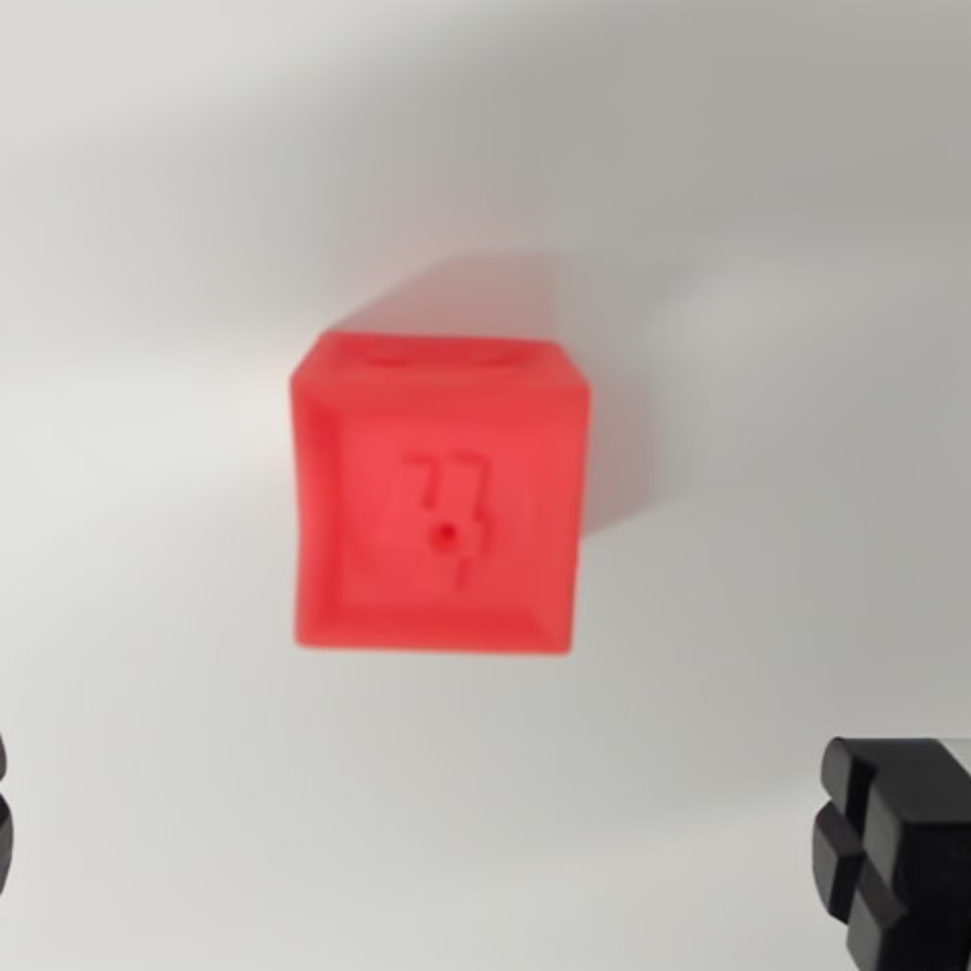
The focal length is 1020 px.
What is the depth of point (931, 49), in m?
0.212
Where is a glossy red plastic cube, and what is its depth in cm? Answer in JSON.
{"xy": [439, 444], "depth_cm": 18.8}
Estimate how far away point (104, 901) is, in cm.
27.4
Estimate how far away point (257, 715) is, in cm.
25.8
